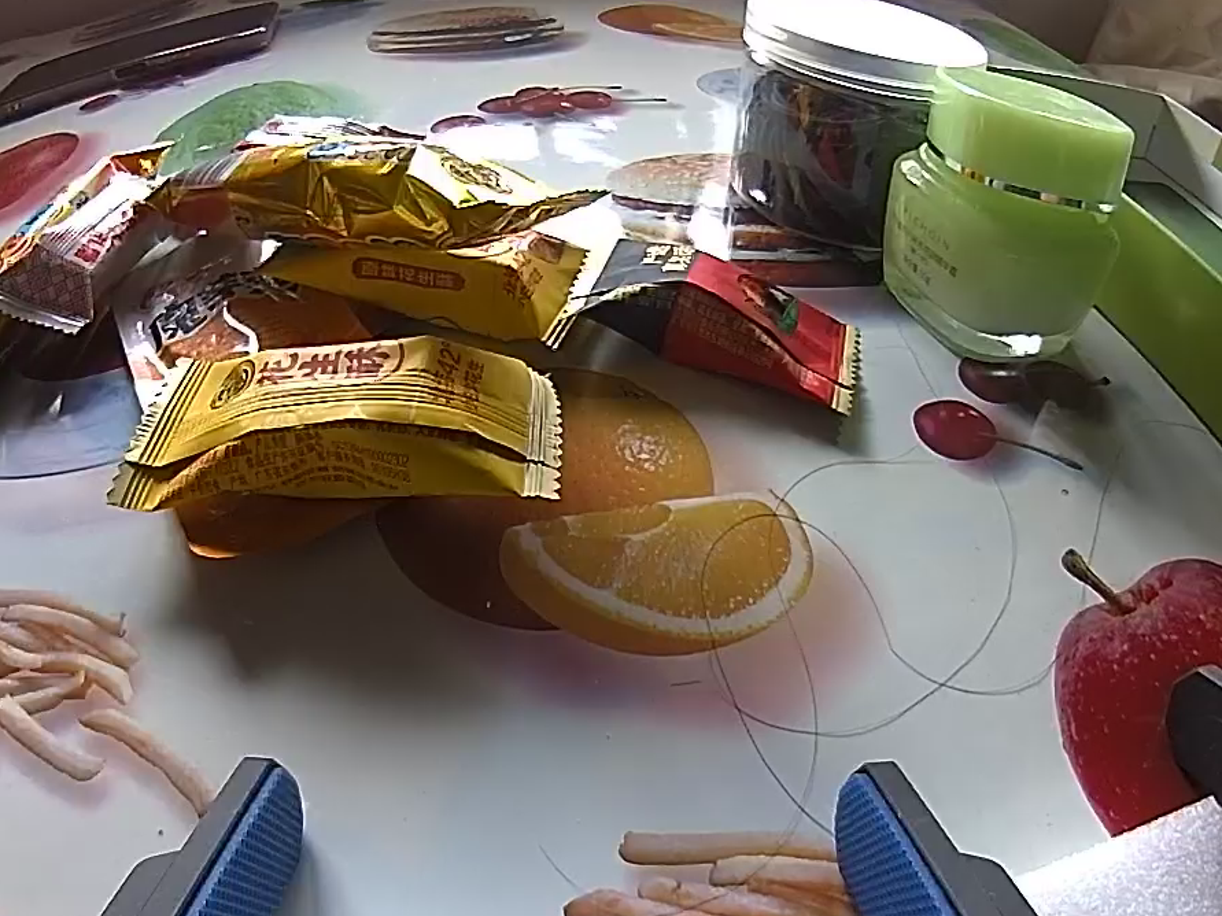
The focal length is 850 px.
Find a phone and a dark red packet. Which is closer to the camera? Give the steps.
Phone: at (191, 45), depth ≈ 33.5 cm
Dark red packet: at (686, 305), depth ≈ 17.2 cm
Depths: 17.2 < 33.5
Closer: dark red packet
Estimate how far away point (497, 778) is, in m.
0.124
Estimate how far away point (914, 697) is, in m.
0.132
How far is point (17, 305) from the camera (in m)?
0.174
